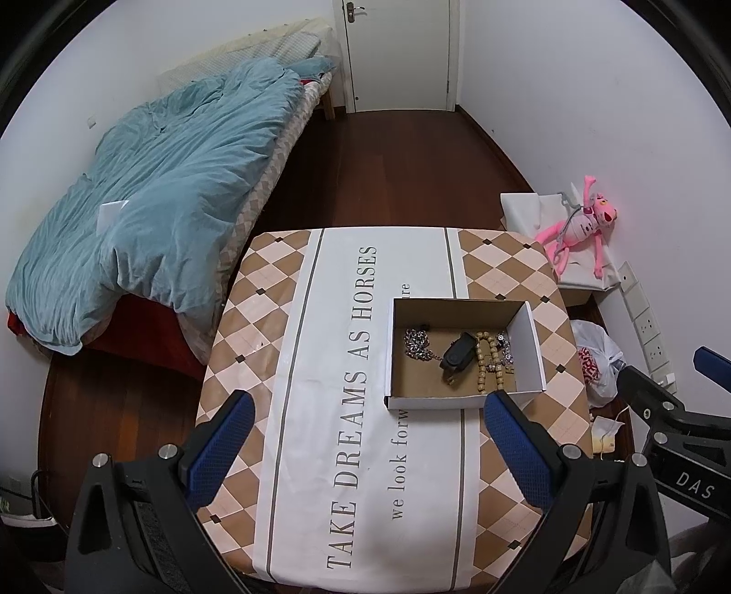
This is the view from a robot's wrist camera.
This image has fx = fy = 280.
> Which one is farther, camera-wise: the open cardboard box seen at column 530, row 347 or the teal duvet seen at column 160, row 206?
The teal duvet
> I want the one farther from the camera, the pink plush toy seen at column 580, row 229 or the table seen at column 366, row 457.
The pink plush toy
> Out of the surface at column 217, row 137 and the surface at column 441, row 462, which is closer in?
The surface at column 441, row 462
